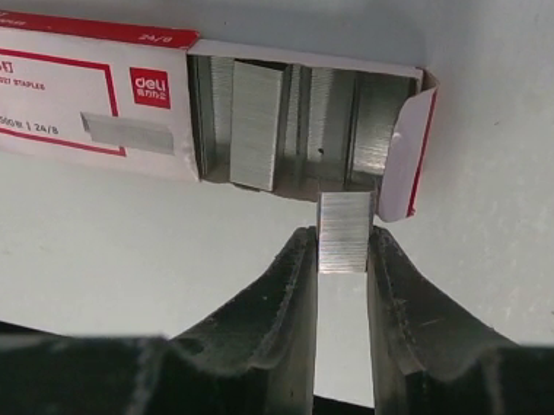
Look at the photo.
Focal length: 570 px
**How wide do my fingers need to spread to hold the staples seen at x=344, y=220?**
The breadth of the staples seen at x=344, y=220 is about 1.2 cm.

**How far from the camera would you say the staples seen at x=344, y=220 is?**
The staples seen at x=344, y=220 has a depth from the camera of 13.2 cm.

